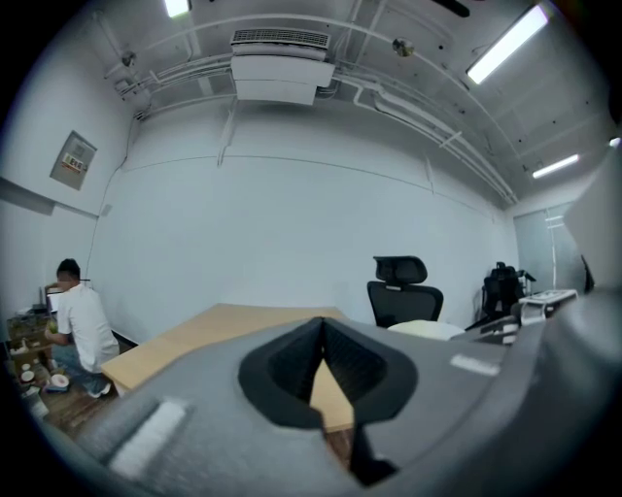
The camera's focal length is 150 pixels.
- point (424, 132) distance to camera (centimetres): 132
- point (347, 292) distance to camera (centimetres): 128
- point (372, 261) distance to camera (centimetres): 135
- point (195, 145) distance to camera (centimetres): 123
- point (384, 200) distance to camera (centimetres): 148
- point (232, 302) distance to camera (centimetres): 111
